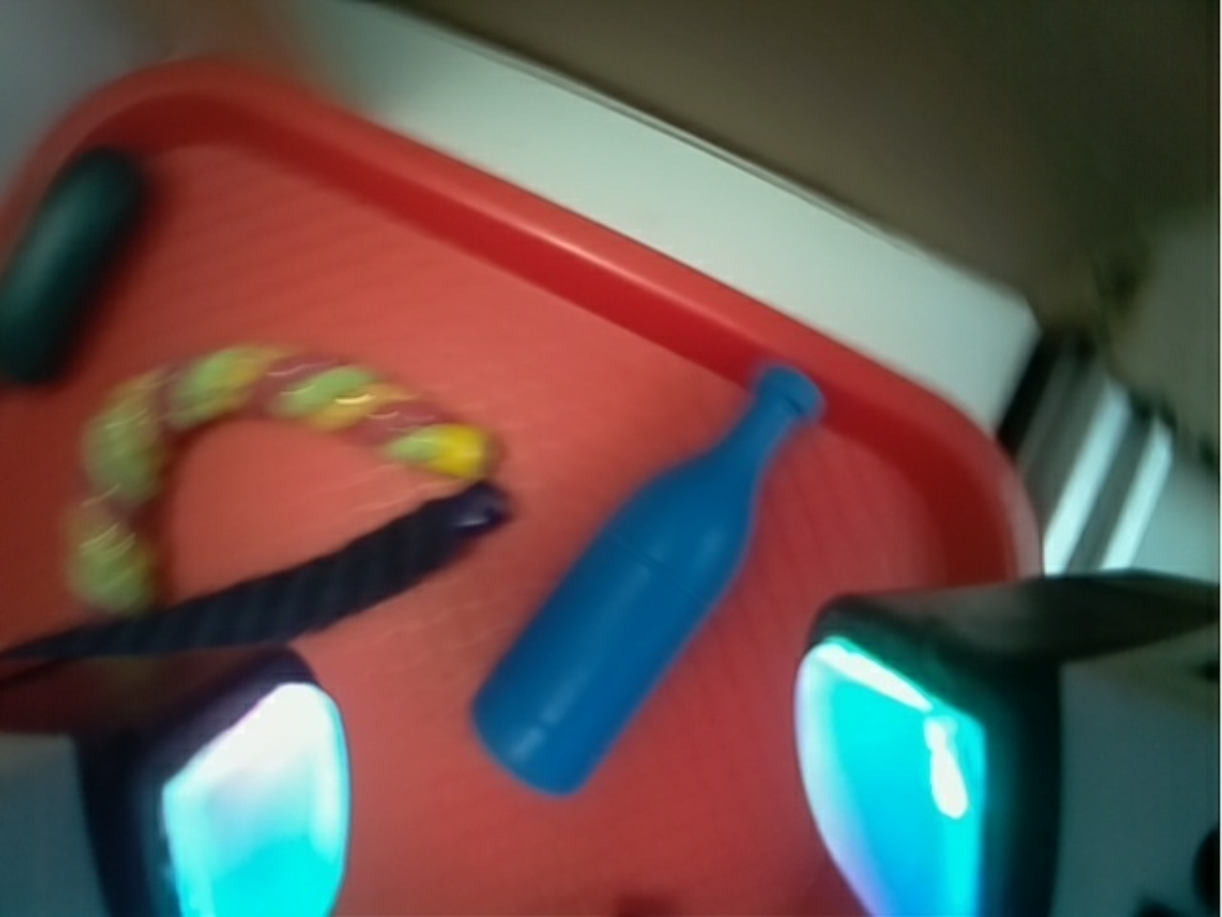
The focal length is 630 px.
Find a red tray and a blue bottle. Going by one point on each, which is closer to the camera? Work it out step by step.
Red tray: pixel (302, 228), depth: about 16.0 cm
Blue bottle: pixel (583, 667), depth: about 13.4 cm
Comparison: 13.4 < 16.0
Closer to the camera: blue bottle
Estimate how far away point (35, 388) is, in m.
0.15
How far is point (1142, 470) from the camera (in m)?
0.17
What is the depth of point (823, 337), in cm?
15.2
